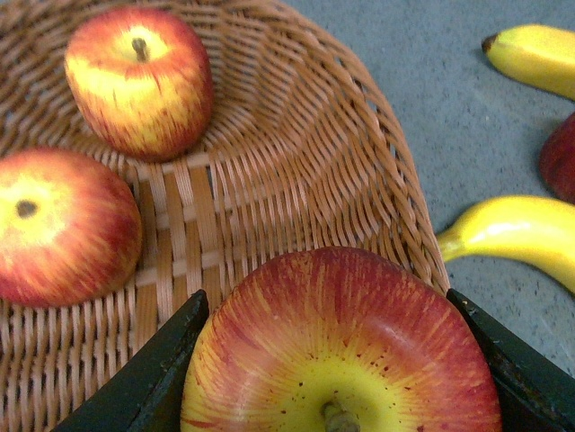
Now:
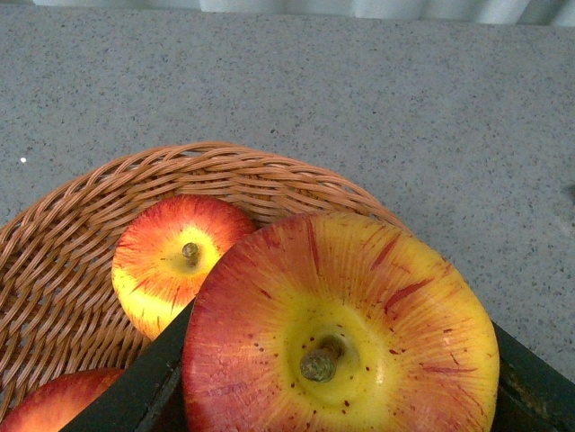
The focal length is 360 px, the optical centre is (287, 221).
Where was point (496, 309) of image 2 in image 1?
[416, 139]
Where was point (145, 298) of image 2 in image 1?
[100, 73]
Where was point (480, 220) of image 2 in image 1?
[401, 74]
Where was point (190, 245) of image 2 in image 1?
[138, 40]
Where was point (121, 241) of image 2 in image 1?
[72, 37]
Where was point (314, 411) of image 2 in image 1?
out of view
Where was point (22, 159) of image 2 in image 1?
out of view
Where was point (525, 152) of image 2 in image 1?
[439, 24]
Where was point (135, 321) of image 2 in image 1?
[92, 99]
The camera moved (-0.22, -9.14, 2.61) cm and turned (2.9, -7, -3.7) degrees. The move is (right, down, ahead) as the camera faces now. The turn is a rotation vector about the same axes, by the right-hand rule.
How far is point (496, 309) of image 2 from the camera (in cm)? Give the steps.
Same point in image 1: (416, 139)
Lens distortion: small
Corrected for the turn = (416, 139) rotated by (-2.9, 7, 3.7) degrees = (471, 164)
Shift in y = 164 - 309 = -145 px
Pixels from centre = 164 - 221 = -57 px
Depth = (focal length * move down - pixels from centre * move ahead) / shift = (360 * (-9.14) - (-57) * 2.61) / (-145) = (-3290.4 - (-148.77)) / (-145) = -3141.63 / (-145) = 21.7 cm
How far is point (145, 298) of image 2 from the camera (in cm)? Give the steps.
Same point in image 1: (100, 73)
Lens distortion: small
Corrected for the turn = (100, 73) rotated by (-2.9, 7, 3.7) degrees = (164, 91)
Shift in y = 91 - 298 = -207 px
Pixels from centre = 91 - 221 = -130 px
Depth = (focal length * move down - pixels from centre * move ahead) / shift = (360 * (-9.14) - (-130) * 2.61) / (-207) = (-3290.4 - (-339.3)) / (-207) = -2951.1 / (-207) = 14.3 cm
